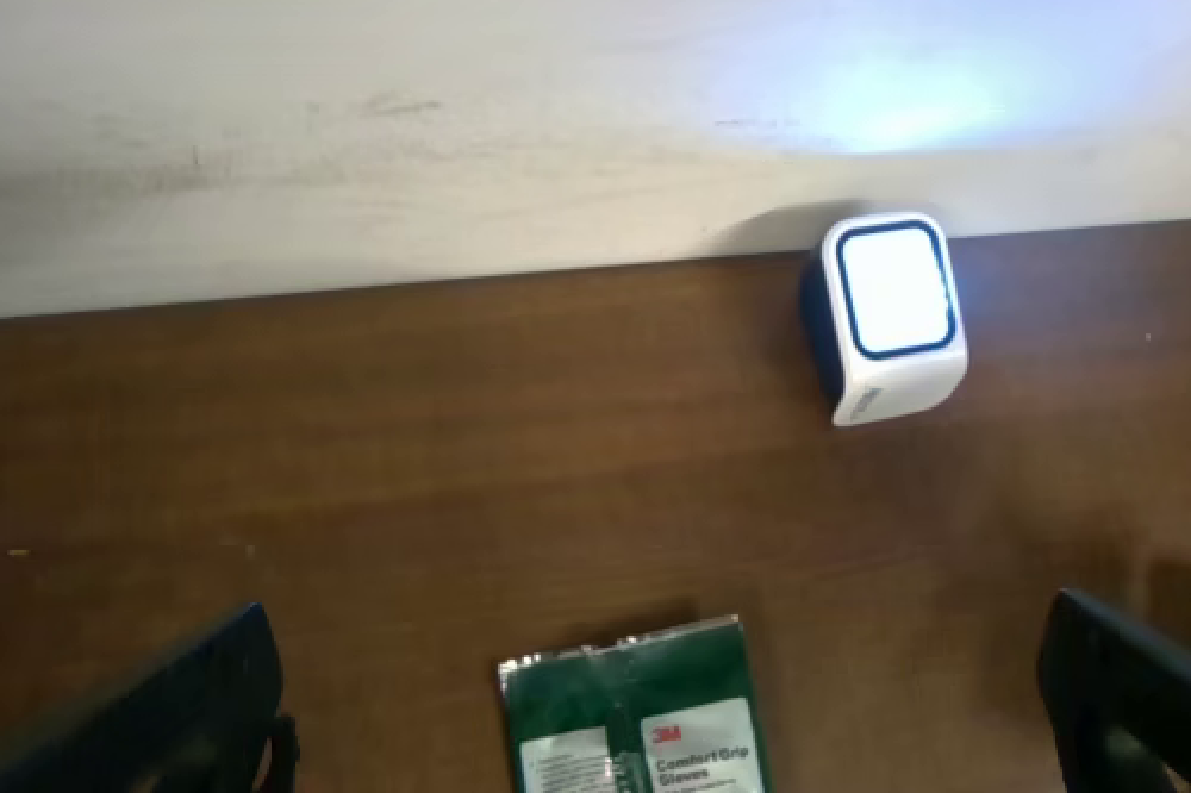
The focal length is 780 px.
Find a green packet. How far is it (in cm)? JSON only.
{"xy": [632, 713], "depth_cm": 43.8}
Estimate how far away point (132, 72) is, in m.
0.340
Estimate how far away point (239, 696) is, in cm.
8.6
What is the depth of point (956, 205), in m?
0.575
